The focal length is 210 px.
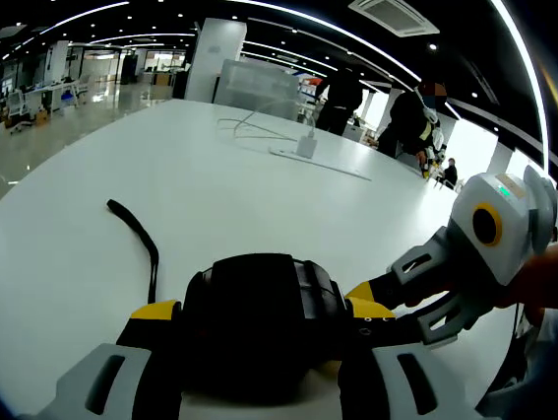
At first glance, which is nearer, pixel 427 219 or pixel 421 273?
pixel 421 273

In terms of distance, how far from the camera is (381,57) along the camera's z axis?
3.554 m

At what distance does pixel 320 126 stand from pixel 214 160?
99.56 inches

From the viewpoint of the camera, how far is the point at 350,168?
57.3cm

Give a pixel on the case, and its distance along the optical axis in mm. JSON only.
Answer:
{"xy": [259, 301], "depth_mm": 72}

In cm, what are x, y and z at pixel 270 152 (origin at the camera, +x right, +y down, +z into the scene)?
(-2.0, -13.3, 46.8)

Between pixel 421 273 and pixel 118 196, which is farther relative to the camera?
pixel 118 196

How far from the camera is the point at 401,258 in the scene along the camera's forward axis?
151 millimetres

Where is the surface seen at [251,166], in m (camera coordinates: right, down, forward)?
(-0.051, -0.081, 0.374)

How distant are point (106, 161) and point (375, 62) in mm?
5735

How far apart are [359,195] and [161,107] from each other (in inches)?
28.58

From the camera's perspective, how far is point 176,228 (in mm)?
196

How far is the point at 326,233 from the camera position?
26.8 cm

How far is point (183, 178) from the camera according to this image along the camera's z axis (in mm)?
274

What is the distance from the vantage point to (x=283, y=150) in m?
0.508

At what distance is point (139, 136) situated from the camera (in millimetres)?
358

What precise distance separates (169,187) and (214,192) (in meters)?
0.061

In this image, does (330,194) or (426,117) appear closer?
(330,194)
